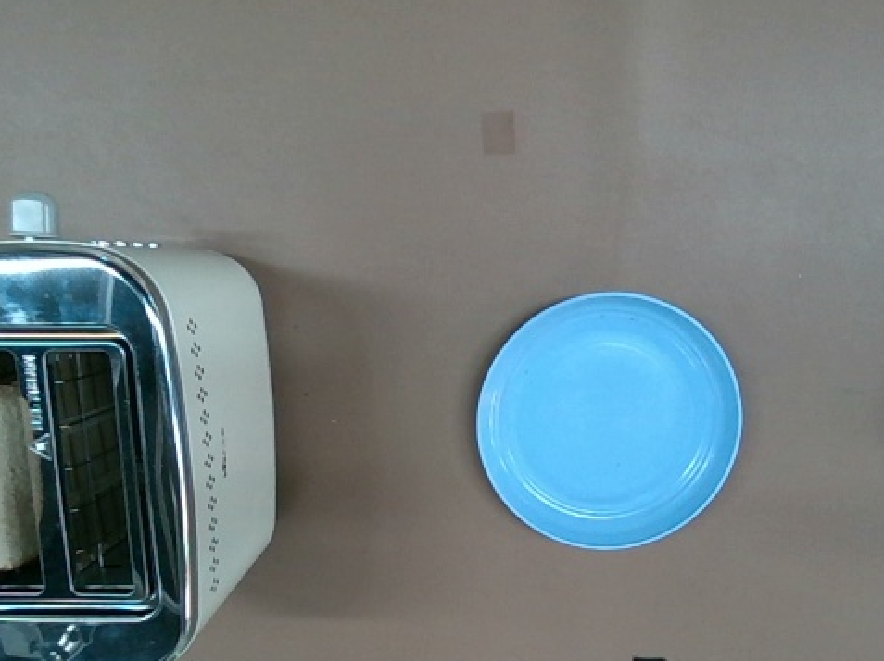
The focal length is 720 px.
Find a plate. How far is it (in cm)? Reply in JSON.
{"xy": [608, 421], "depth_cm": 55.5}
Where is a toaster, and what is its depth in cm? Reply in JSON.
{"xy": [132, 347], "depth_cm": 37.4}
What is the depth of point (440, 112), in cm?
51.9
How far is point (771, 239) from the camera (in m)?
0.53
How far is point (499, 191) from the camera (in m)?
0.53
